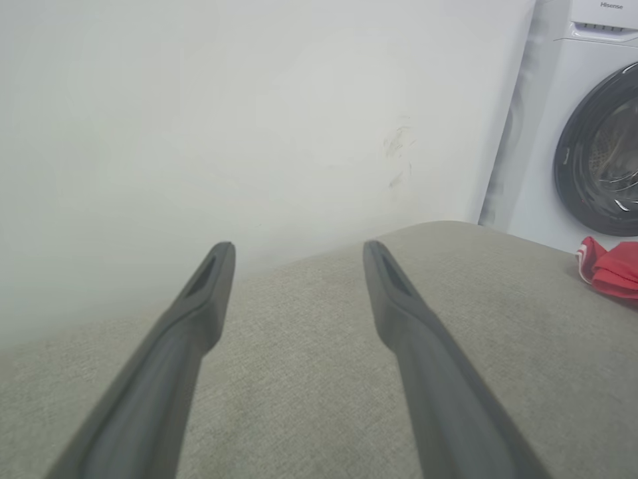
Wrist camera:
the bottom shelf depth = Not in view
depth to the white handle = Not in the image
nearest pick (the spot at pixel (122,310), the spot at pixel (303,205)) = The spot at pixel (122,310)
